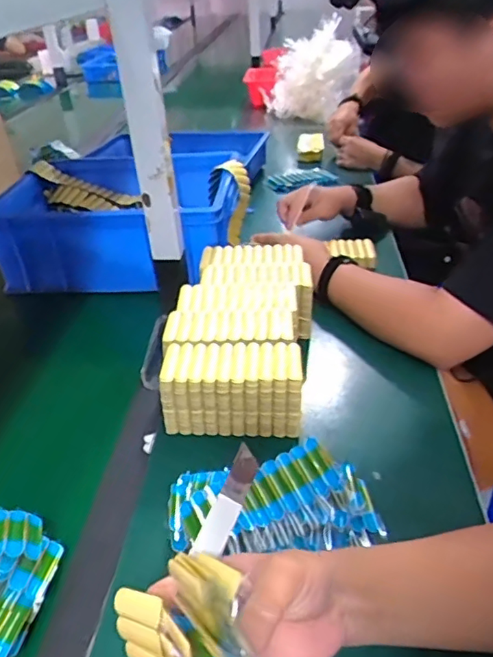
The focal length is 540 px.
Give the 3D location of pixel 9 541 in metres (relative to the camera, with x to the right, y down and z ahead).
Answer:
(-0.197, 0.177, 0.438)

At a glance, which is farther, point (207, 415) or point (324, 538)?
point (207, 415)

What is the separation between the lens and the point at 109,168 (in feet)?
3.706

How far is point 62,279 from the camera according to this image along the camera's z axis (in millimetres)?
907

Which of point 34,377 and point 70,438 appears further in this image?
point 34,377

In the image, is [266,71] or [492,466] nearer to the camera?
[492,466]

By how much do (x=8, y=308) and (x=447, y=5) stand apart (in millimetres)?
860

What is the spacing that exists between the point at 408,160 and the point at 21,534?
127.9 centimetres

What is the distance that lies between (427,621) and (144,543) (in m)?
0.273

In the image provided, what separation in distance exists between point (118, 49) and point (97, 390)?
53.9 cm

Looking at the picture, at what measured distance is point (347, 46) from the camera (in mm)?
2049

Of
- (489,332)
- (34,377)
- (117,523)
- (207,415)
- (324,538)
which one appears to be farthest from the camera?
(34,377)

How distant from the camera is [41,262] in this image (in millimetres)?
892

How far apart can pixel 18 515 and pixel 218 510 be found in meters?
0.233

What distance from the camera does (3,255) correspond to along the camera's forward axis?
0.891m

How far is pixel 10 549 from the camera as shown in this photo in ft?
1.425

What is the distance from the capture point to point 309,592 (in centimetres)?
32.4

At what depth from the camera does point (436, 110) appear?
878 millimetres

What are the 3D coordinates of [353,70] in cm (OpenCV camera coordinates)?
(42.5, -102.6, 216.7)

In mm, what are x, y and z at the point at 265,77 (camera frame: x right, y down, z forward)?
(74, -971, 2101)

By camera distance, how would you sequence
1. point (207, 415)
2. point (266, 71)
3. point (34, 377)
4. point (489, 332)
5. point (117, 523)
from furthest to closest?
1. point (266, 71)
2. point (34, 377)
3. point (489, 332)
4. point (207, 415)
5. point (117, 523)

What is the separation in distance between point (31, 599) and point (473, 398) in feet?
2.266

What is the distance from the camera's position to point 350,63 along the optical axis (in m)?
2.102
